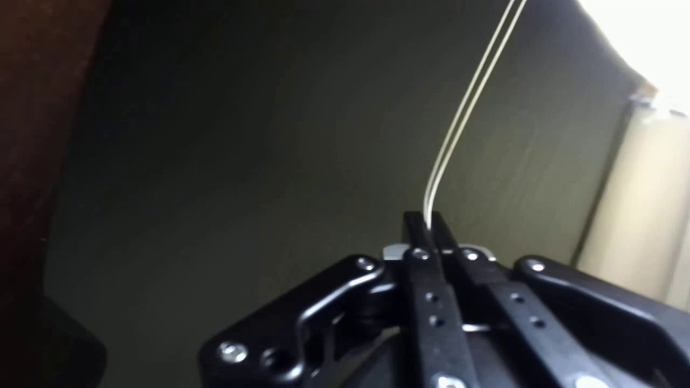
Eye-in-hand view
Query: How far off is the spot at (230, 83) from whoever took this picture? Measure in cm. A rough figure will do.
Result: 32 centimetres.
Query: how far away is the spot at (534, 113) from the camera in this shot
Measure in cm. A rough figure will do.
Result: 26 centimetres.
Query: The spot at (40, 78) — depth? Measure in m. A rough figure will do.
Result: 0.15 metres.
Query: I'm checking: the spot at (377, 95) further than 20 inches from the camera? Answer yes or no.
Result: No.
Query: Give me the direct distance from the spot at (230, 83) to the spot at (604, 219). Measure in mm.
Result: 277 millimetres.
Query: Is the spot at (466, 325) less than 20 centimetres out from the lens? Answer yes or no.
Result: Yes.
